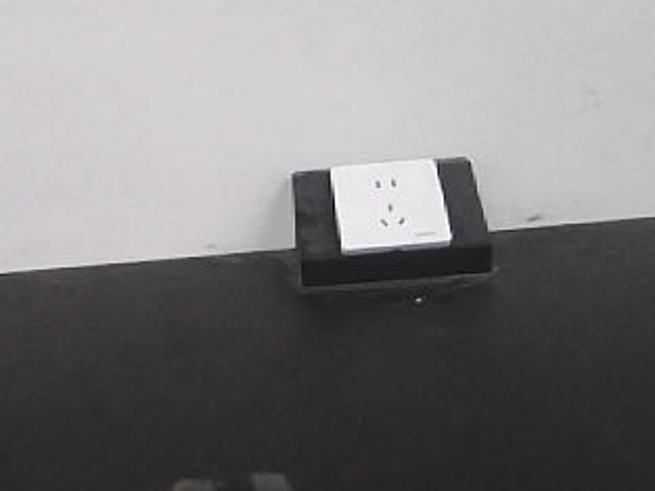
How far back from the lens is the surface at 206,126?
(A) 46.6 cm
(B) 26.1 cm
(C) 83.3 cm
(C)
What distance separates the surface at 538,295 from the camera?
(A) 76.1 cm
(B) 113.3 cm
(A)
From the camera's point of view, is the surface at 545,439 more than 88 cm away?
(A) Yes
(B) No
(B)
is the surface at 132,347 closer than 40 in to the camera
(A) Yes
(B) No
(A)
